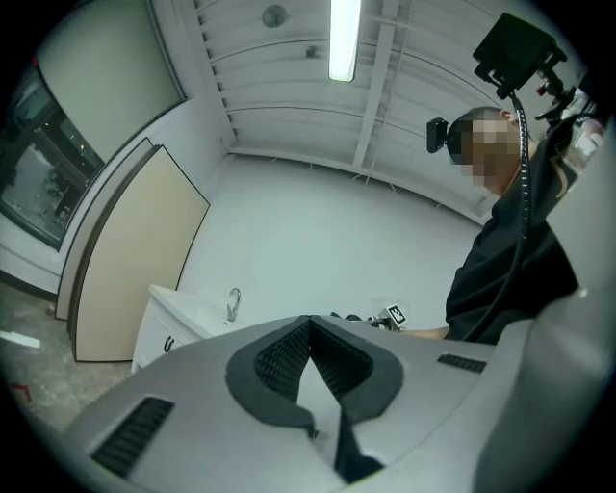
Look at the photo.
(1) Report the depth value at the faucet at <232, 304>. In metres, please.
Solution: 1.182 m.
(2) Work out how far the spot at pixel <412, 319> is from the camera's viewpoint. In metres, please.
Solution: 1.051 m.
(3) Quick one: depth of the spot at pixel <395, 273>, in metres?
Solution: 1.230 m.
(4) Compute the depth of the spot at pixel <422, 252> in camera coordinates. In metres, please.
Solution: 1.300 m.
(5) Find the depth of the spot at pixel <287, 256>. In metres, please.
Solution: 1.346 m.
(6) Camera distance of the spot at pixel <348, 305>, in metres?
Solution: 1.149 m.
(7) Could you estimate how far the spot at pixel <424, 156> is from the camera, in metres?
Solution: 1.197 m.
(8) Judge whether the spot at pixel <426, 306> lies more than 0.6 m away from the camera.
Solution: Yes.
